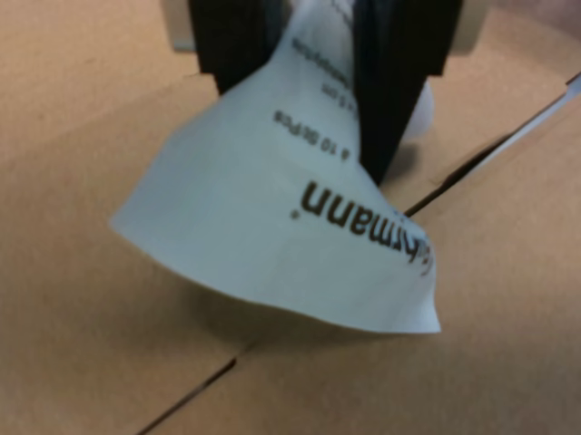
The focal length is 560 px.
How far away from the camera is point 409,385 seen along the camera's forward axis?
104mm

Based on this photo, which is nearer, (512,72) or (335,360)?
(335,360)

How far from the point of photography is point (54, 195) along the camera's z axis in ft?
0.425

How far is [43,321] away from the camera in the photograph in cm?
10.9

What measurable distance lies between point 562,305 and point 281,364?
59mm

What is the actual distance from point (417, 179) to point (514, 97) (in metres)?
0.046

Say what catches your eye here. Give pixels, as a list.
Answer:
- white cotton packet (273, 236)

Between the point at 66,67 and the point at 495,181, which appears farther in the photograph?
the point at 66,67

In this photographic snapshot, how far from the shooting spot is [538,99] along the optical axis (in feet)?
0.522

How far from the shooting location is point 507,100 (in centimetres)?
15.8

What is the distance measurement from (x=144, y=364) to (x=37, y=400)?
19mm

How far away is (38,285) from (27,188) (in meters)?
0.028

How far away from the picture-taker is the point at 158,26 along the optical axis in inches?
6.84

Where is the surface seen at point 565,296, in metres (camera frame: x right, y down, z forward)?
(0.057, 0.017, 0.118)

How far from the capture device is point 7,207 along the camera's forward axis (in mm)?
127

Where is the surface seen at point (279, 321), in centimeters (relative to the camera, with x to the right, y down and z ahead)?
(-0.3, 2.1, 11.1)

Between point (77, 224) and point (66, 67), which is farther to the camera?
point (66, 67)

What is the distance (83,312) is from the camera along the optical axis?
0.364 ft
